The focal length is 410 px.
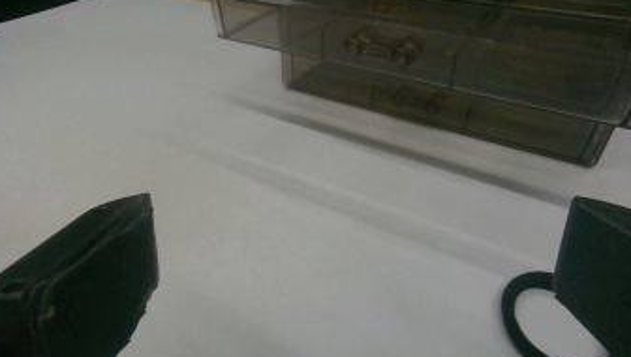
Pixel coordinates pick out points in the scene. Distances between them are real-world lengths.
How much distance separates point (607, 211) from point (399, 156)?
0.19m

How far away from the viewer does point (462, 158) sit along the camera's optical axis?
26.9 cm

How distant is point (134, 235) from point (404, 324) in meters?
0.14

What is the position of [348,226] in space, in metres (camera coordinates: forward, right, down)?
(0.223, 0.018, 0.026)

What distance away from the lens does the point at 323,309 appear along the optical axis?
183 mm

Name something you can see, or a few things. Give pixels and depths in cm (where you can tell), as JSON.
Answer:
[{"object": "ring", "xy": [553, 337]}, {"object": "drawer box", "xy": [461, 47], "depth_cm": 18.3}]

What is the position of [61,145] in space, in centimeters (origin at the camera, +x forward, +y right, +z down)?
(29.1, -18.3, -2.4)

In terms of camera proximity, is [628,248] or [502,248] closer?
[628,248]

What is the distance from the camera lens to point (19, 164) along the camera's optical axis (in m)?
0.28

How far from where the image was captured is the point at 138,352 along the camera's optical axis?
167 millimetres

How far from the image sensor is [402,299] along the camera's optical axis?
186 mm

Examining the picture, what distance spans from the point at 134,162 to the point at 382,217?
0.17 meters

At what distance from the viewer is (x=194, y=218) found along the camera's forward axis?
9.03 inches

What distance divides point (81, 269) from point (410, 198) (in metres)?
0.20

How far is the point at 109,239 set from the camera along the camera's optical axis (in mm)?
69

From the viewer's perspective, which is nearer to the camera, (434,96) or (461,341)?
(461,341)

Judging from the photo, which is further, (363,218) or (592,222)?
(363,218)

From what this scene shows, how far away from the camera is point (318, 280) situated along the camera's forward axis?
0.638 ft
